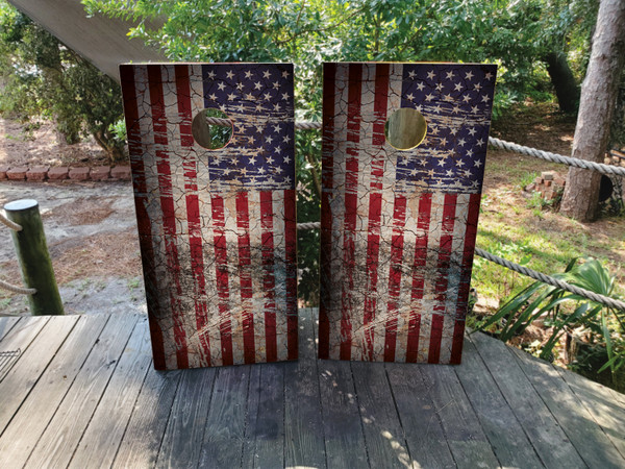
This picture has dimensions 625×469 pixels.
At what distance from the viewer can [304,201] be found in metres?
2.81

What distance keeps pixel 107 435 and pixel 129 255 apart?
3.35m

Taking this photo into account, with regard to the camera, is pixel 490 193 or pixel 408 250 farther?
pixel 490 193

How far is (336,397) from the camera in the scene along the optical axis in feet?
5.87

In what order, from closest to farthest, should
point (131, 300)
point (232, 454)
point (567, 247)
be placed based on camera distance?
point (232, 454) → point (131, 300) → point (567, 247)

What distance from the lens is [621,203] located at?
5.75 metres

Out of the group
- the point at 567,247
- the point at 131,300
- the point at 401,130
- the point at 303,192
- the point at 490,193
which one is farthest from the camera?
the point at 490,193

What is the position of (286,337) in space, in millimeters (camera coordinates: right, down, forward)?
(-94, 380, 1929)

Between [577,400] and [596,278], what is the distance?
0.61 metres

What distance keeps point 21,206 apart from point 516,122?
336 inches

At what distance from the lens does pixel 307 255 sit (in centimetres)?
281

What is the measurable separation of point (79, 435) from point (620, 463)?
1.63 metres

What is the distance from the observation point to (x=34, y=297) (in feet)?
8.48

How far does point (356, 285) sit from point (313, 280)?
1.05 meters

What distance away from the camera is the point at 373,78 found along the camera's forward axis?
1655mm

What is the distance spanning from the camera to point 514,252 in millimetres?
4379

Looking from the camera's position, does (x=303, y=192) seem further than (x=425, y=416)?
Yes

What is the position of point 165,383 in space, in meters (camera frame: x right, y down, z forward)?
(-0.53, 0.53, 1.86)

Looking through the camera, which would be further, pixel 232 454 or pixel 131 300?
pixel 131 300

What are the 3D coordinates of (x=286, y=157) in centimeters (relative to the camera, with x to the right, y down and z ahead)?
(-8, -25, 172)

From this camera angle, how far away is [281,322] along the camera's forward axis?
1.91 metres

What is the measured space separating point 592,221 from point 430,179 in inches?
181

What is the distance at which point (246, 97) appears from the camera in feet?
5.41
